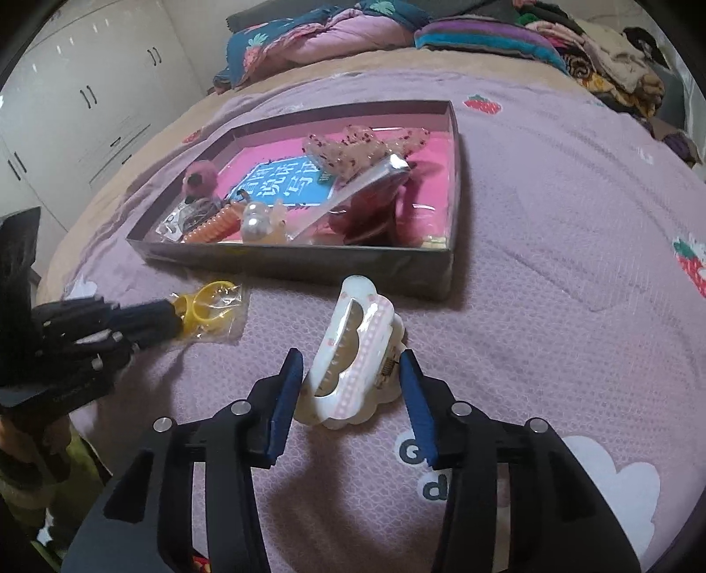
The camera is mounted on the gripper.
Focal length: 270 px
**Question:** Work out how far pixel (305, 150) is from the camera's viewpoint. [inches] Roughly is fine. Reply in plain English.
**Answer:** Measured from the camera, pixel (305, 150) is 8in away.

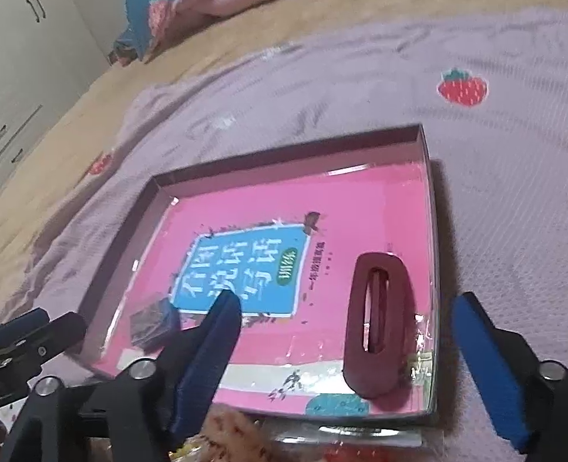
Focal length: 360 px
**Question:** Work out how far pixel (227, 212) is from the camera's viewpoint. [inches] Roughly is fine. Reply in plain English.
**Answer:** Measured from the camera, pixel (227, 212) is 14in away.

